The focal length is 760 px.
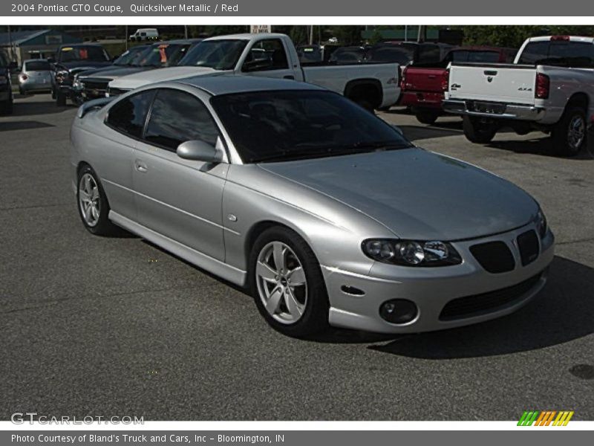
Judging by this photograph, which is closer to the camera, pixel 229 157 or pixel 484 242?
pixel 484 242

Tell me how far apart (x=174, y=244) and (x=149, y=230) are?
1.42 ft

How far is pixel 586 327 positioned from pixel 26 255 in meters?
4.49

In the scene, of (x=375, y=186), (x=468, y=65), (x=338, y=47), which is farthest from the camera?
(x=338, y=47)

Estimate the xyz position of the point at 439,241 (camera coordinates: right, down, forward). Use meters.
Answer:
(0.80, 0.10, 4.30)

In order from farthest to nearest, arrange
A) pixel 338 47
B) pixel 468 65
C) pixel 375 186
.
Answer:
pixel 338 47, pixel 468 65, pixel 375 186

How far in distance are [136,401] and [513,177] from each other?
24.8ft

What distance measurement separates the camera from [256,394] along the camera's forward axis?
3.98 metres

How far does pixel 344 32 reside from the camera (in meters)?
78.6

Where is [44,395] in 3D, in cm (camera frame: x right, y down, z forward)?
(-131, 90, 398)

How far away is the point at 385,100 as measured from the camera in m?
15.0

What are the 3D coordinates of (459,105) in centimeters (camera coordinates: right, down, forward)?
(269, -193, 1263)

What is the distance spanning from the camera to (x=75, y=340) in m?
4.71

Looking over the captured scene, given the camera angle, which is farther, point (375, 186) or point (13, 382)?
point (375, 186)

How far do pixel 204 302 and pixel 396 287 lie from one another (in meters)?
1.66

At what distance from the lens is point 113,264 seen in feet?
20.5

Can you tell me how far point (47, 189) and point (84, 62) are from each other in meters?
14.0

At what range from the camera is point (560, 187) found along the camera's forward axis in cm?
956

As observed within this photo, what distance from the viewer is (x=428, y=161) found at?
18.3 feet

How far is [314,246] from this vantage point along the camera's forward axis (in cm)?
443

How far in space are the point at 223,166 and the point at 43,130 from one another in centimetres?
1227

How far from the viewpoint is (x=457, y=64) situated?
12.5 meters

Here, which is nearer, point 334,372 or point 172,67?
point 334,372
